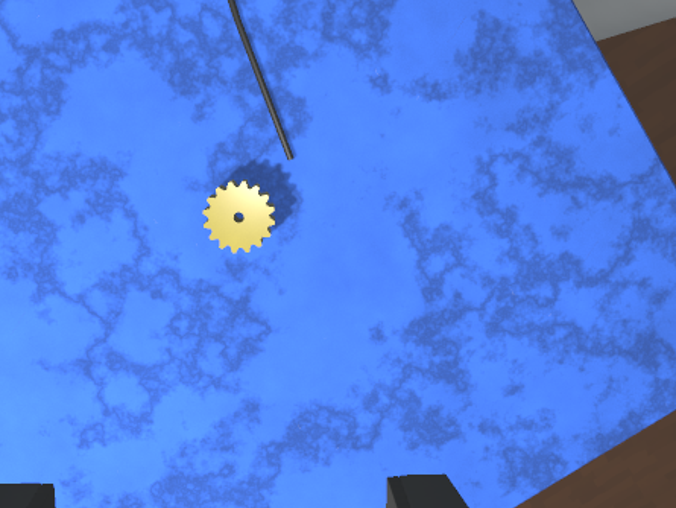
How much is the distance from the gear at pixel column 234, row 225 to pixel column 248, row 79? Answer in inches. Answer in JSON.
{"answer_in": 3}
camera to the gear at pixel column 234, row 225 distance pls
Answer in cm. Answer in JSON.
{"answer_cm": 39}
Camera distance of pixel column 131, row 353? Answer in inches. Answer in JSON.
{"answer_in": 16}
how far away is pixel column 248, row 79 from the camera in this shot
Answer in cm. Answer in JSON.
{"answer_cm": 40}
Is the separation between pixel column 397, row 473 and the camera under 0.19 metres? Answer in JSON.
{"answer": false}
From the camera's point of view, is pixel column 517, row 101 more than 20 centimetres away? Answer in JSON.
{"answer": true}
